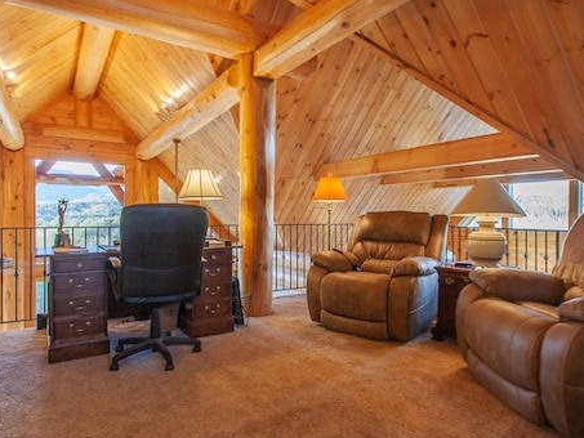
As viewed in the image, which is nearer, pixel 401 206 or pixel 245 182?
pixel 245 182

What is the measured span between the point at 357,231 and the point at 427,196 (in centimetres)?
523

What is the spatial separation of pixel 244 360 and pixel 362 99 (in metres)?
3.85

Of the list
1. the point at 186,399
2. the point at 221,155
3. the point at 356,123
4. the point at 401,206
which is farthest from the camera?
the point at 401,206

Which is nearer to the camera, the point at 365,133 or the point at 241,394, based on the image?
the point at 241,394

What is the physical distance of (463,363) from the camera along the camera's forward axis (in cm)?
251

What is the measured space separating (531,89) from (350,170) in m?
3.37

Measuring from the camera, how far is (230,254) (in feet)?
10.9

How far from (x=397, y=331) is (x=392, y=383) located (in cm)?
70

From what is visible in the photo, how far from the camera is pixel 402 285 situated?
114 inches

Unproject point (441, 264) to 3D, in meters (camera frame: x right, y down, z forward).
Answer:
(1.23, 0.38, 3.23)

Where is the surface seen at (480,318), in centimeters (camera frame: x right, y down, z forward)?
(102, 54, 212)

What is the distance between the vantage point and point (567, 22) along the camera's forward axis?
6.99 ft

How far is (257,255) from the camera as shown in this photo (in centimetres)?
372

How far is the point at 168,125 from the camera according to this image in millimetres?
6209

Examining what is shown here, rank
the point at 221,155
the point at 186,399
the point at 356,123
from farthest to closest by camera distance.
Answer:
the point at 221,155 > the point at 356,123 > the point at 186,399

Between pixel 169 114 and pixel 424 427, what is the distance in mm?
5793

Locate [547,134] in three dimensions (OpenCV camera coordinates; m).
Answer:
(1.79, -0.59, 2.73)

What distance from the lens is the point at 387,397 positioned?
206 cm

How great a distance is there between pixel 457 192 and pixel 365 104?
4436 mm

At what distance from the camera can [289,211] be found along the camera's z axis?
6696 mm

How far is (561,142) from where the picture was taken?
2700mm

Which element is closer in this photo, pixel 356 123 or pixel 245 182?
pixel 245 182
